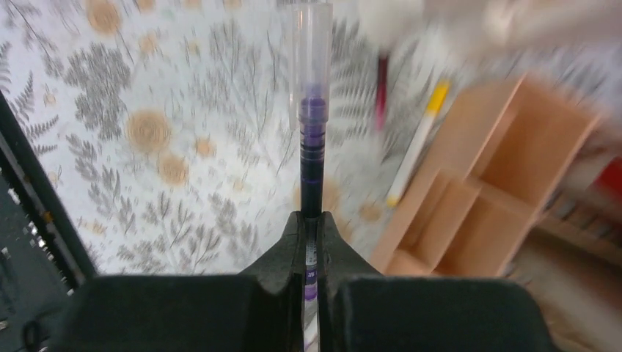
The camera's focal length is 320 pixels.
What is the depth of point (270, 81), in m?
0.293
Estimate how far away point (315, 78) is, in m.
0.111
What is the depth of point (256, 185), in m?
0.310
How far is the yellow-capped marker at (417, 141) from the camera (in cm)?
29.7
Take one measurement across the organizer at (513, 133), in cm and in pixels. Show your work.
Actual size ≈ 10.1 cm
Opposite edges: (427, 156), (535, 221)
Size in pixels = √((535 - 427)² + (221 - 156)²) = 126 px
